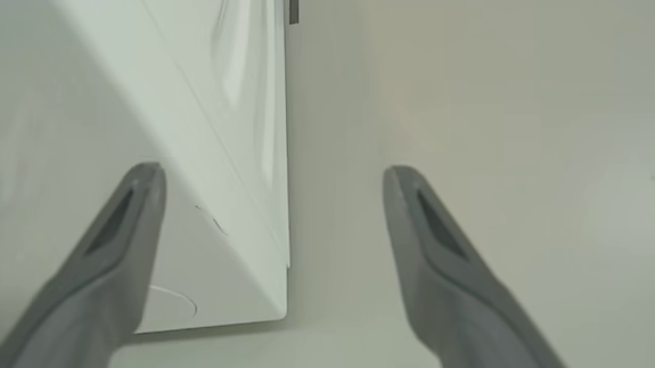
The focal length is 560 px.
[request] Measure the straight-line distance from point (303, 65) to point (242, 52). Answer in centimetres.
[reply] 20.3 centimetres.
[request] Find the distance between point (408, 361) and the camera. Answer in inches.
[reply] 15.8 inches.
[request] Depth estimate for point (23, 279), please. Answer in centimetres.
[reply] 32.0 centimetres.
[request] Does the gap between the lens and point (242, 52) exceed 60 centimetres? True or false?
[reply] False.
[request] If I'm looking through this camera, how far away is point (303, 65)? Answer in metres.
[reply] 0.576 metres.
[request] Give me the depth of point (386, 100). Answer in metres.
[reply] 0.532 metres.
